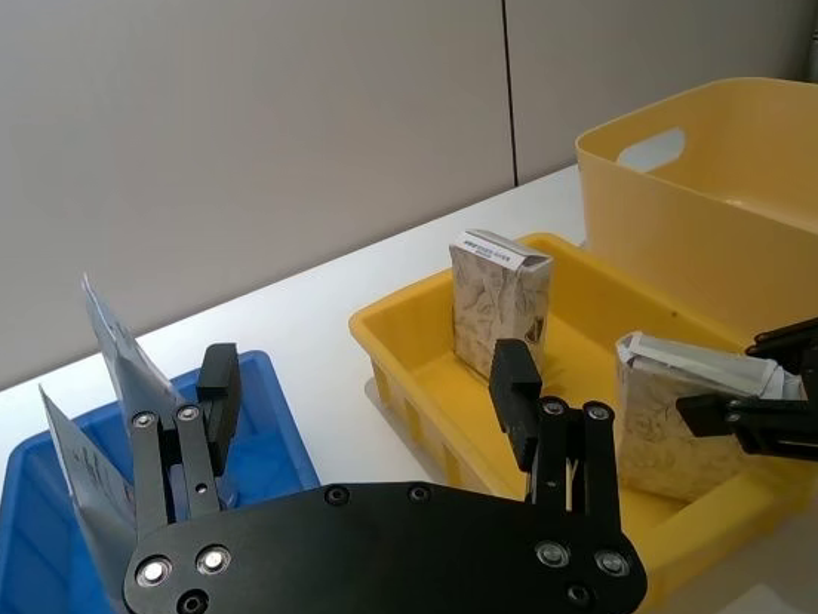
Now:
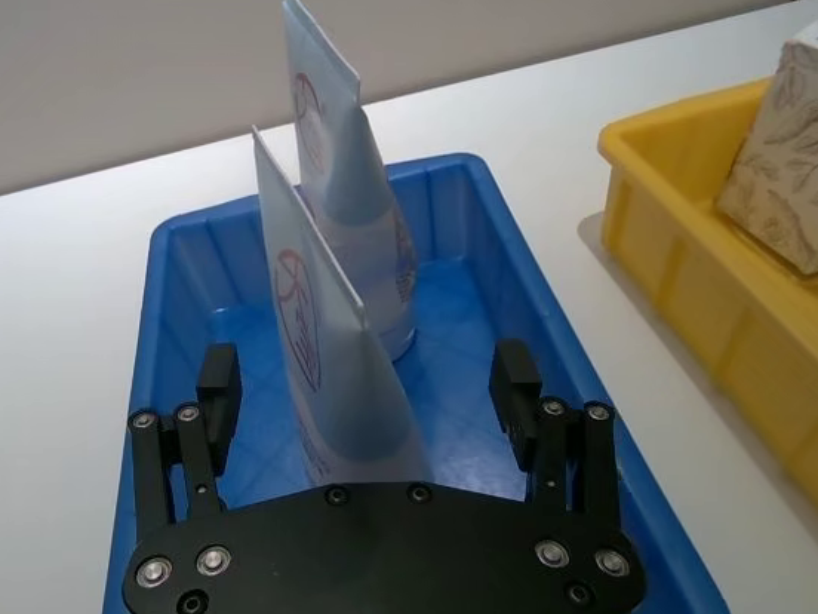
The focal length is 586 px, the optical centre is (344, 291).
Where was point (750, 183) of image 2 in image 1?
[466, 336]
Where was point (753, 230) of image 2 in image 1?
[478, 369]
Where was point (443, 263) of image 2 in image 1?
[261, 434]
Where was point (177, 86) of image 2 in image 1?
[36, 322]
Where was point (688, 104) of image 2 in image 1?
[410, 289]
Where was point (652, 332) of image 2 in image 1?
[417, 461]
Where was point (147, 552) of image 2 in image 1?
on the gripper
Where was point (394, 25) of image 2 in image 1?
[214, 249]
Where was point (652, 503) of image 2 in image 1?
hidden
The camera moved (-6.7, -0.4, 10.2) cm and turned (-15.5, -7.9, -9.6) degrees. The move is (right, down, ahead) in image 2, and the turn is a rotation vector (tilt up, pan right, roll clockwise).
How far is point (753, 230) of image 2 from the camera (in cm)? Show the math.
Same point in image 1: (478, 369)
Lens distortion: small
With the camera's turn undone = (478, 369) rotated by (15.5, 7.9, 9.6) degrees = (563, 239)
Disparity in x = 563 - 753 = -190 px
Pixels from centre = 563 - 344 = 219 px
Depth = (focal length × move right - pixels from centre × move ahead) / disparity = (586 × (-6.7) - 219 × 10.2) / (-190) = (-3926.2 - 2233.8) / (-190) = -6160 / (-190) = 32.4 cm
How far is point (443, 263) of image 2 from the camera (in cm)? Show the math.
Same point in image 1: (261, 434)
Lens distortion: small
With the camera's turn undone = (261, 434) rotated by (15.5, 7.9, 9.6) degrees = (335, 264)
Disparity in x = 335 - 443 = -108 px
Pixels from centre = 335 - 344 = -9 px
Depth = (focal length × move right - pixels from centre × move ahead) / disparity = (586 × (-6.7) - (-9) × 10.2) / (-108) = (-3926.2 - (-91.8)) / (-108) = -3834.4 / (-108) = 35.5 cm
